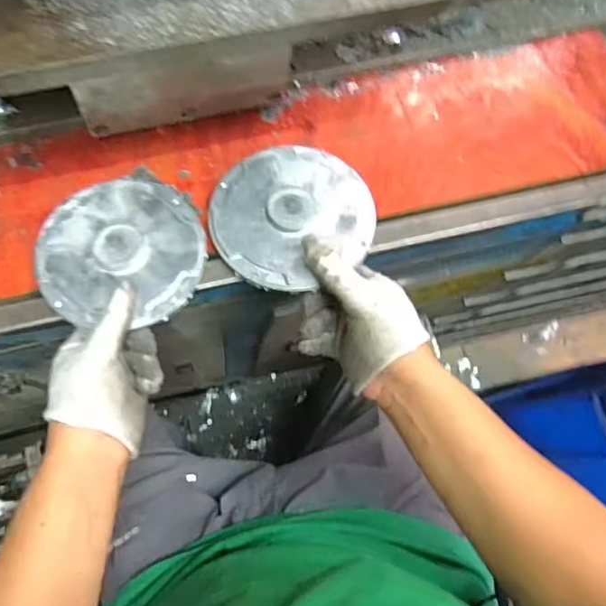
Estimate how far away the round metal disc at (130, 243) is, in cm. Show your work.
Edge pixels: (33, 254), (207, 254)
Real span: about 14.5 cm
Apparent span = 207 - 33 = 174 px
Focal length: about 520 px
Distance = focal length * real span / apparent span = 520 * 14.5 / 174 = 43.3 cm
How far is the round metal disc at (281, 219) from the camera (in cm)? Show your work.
Edge pixels: (207, 219), (377, 219)
Real span: about 14.7 cm
Apparent span = 377 - 207 = 170 px
Distance = focal length * real span / apparent span = 520 * 14.7 / 170 = 45.0 cm
